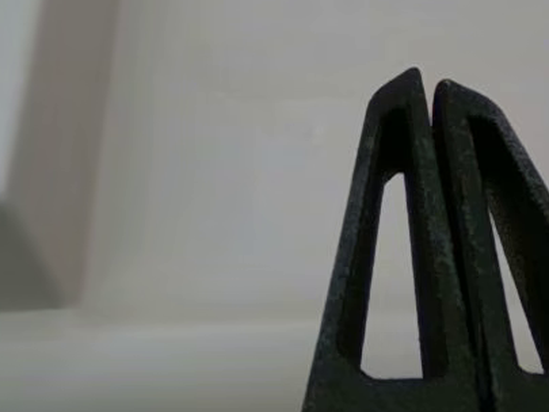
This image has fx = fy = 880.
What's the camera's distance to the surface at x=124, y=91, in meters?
0.296 m
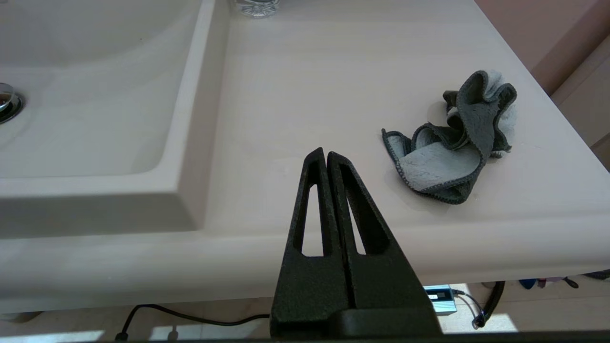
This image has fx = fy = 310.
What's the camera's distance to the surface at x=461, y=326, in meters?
0.886 m
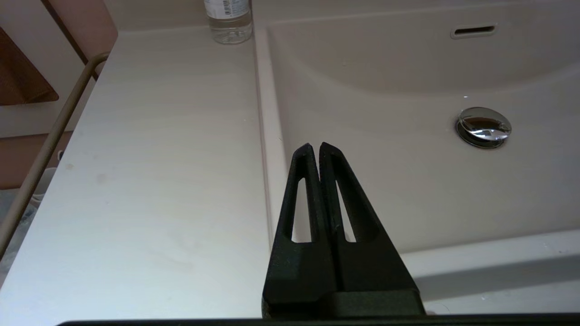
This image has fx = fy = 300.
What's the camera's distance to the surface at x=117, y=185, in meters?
0.315 m
